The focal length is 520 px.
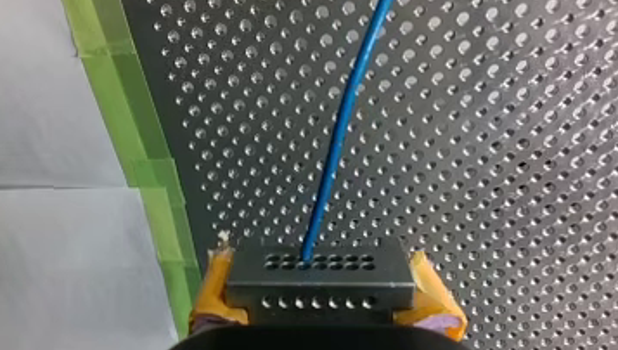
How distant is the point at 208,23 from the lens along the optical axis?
410 mm

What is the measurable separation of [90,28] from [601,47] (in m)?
0.387

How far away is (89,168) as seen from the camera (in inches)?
19.08

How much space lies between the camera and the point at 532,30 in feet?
1.234

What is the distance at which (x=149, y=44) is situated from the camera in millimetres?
424

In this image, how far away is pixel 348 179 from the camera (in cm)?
44.6

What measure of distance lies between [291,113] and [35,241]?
313 millimetres

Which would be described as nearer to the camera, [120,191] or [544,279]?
[544,279]

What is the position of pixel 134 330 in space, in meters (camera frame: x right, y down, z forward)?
(-0.192, 0.170, 0.569)

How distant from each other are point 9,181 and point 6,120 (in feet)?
0.214

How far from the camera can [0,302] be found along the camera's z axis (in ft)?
1.964

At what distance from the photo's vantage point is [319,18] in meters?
0.395

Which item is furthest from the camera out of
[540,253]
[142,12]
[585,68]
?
[540,253]

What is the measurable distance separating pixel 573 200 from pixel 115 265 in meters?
0.434

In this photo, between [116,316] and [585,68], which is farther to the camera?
[116,316]

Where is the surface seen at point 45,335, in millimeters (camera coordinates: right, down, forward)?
(-311, 189, 614)

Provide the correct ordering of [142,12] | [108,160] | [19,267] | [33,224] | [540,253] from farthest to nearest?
1. [19,267]
2. [33,224]
3. [108,160]
4. [540,253]
5. [142,12]

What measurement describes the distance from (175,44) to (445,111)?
0.722 ft

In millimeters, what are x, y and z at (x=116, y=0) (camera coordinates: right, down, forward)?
(-149, -135, 414)

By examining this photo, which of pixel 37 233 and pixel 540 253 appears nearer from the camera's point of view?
pixel 540 253

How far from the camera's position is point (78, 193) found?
49.9 centimetres

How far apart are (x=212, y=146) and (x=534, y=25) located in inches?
10.57

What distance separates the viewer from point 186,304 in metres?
0.533
